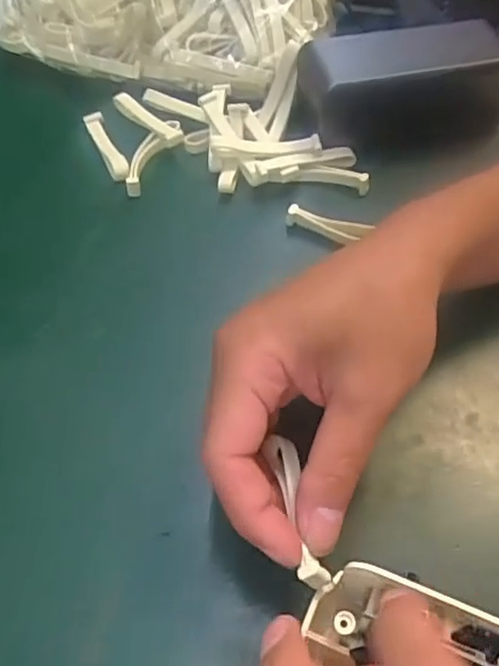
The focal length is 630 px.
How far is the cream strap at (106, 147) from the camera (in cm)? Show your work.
Endpoints: (90, 114), (125, 182)
True size: about 4.5 cm
Size in pixels = sqrt((125 - 90)^2 + (182 - 114)^2) = 76 px
Depth = focal length * true size / size in pixels = 630 * 4.5 / 76 = 37.3 cm
